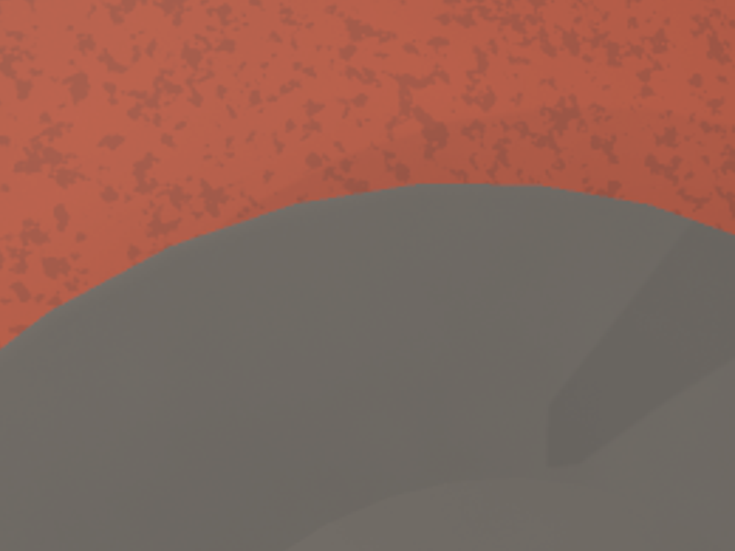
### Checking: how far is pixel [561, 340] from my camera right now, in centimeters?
roughly 17.6 centimeters

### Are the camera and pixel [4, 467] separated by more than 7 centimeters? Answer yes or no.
yes

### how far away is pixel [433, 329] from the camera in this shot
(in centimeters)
roughly 17.6 centimeters

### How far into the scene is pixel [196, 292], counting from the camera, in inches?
roughly 6.8 inches

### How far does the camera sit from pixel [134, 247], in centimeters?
roughly 19.5 centimeters

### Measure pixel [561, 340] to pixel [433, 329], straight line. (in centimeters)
roughly 2.6 centimeters

